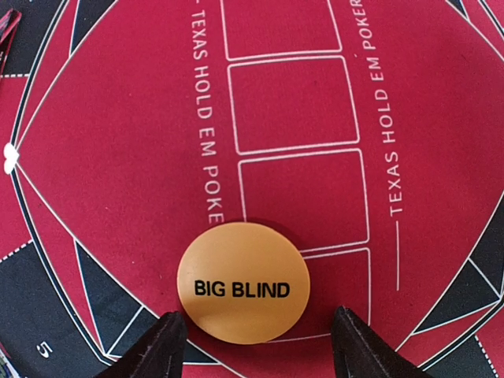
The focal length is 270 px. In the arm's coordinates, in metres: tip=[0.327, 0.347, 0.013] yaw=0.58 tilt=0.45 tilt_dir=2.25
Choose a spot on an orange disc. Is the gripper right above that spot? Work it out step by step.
Orange disc: pixel (244, 279)
Where the gripper would land: (257, 324)
Offset right in the picture ≈ -0.003 m
Offset up in the picture ≈ 0.020 m
Picture right, in the arm's axes = (cos(yaw), sin(yaw)) = (cos(0.58), sin(0.58)) = (0.836, 0.548)
Picture up, in the arm's axes = (-sin(yaw), cos(yaw)) = (-0.548, 0.836)
Move = offset right × picture right + offset up × picture up = -0.003 × (0.836, 0.548) + 0.020 × (-0.548, 0.836) = (-0.013, 0.015) m
New position = tip + move = (0.327, 0.347) + (-0.013, 0.015) = (0.314, 0.362) m
Distance to move = √((-0.013)² + 0.015²) = 0.01985 m
Lined up (within 0.02 m)? 0.01985 < 0.02, so yes
